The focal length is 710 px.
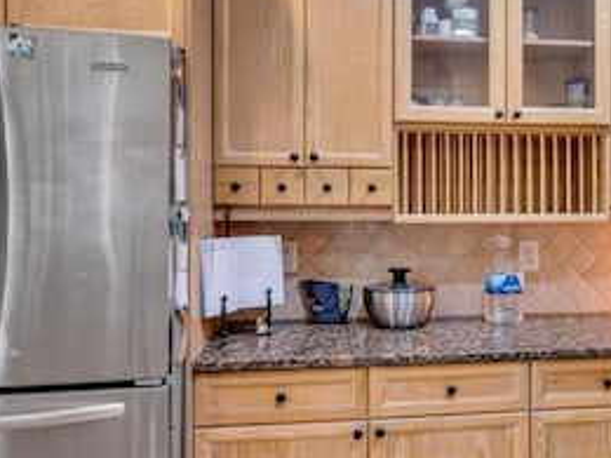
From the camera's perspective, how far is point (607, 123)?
2.50 metres

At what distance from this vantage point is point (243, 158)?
2537 mm

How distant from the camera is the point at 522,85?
2.54 meters

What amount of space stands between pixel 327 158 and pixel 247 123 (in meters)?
0.30

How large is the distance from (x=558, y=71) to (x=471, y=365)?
3.91 ft

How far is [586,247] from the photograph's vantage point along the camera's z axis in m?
2.84

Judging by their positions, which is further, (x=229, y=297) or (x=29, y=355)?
(x=229, y=297)

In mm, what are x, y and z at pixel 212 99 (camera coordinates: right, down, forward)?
(-298, -444, 2508)

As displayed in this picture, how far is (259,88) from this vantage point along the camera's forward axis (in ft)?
8.30

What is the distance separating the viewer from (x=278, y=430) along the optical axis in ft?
7.24

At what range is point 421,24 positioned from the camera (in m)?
2.55

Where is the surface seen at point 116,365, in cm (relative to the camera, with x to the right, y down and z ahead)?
(-47, 35, 198)

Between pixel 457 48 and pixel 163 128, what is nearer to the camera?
pixel 163 128

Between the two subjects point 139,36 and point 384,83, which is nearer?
point 139,36

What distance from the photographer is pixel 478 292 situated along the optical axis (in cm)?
286

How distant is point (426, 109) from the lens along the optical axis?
253cm

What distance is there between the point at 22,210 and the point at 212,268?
2.13ft

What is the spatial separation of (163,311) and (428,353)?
80 cm

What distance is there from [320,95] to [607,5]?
3.73 ft

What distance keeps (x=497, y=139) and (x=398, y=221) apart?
53 centimetres

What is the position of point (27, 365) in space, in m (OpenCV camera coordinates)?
(-0.67, 0.34, 1.95)
